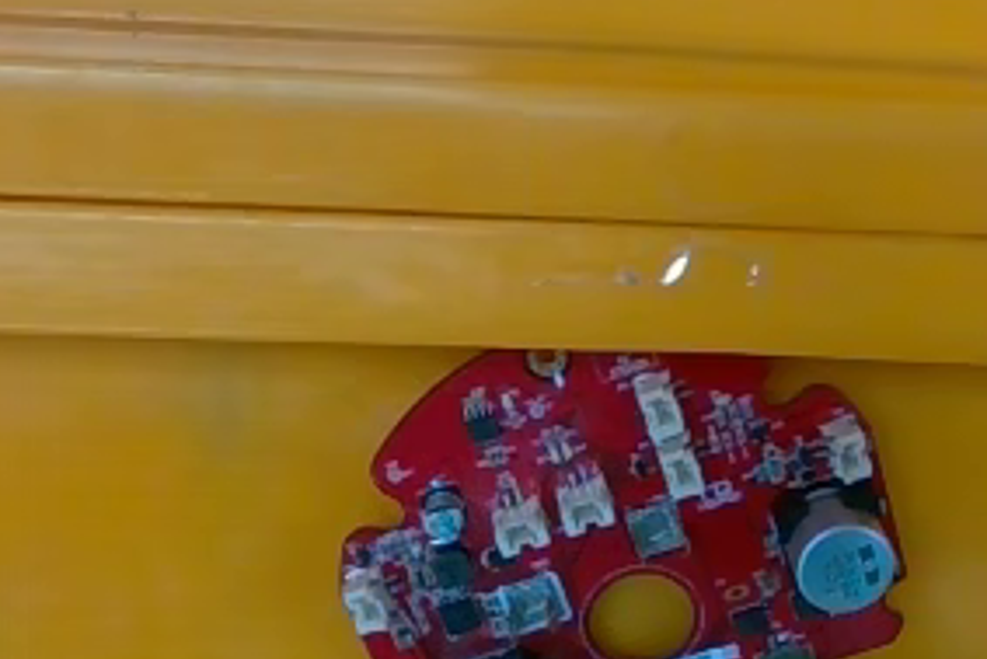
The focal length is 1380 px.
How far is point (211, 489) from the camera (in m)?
0.230
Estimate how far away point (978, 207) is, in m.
0.160
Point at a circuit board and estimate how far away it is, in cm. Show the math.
Position in the image: (514, 500)
Edge pixels: (342, 568), (886, 583)
Size in the image = √((886 − 342)² + (583 − 568)²) = 544 px
Physical size ≈ 8.8 cm
Depth = focal length × physical size / size in the image = 1380 × 8.8 / 544 = 22.3 cm
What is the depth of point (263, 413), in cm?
22.6
